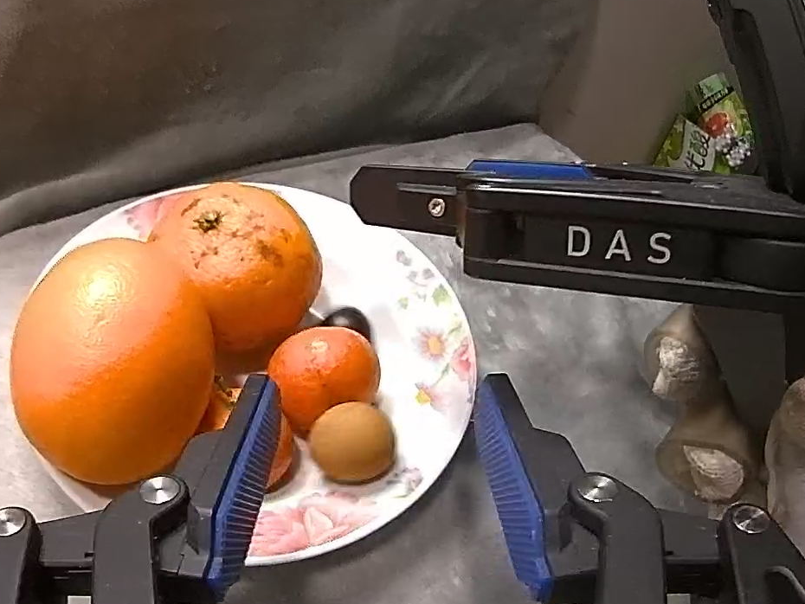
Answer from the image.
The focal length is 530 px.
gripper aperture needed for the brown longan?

1.1 inches

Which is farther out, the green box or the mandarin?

The green box

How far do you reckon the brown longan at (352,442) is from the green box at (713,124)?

27.4 inches

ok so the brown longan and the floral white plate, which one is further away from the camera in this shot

The floral white plate

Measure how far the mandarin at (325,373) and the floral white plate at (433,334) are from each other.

2.3 inches

